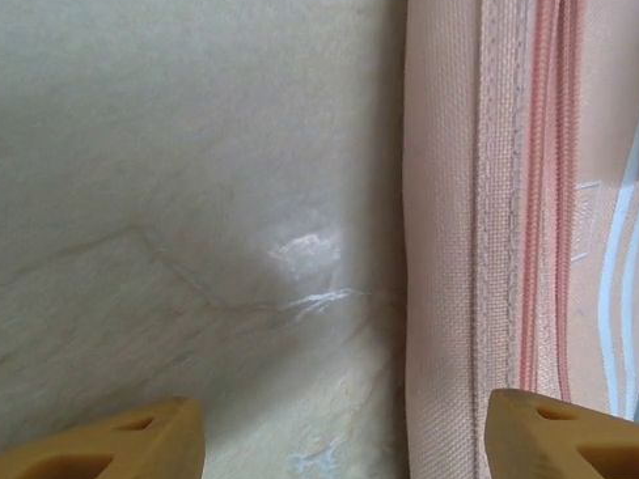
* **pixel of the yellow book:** no yellow book in view
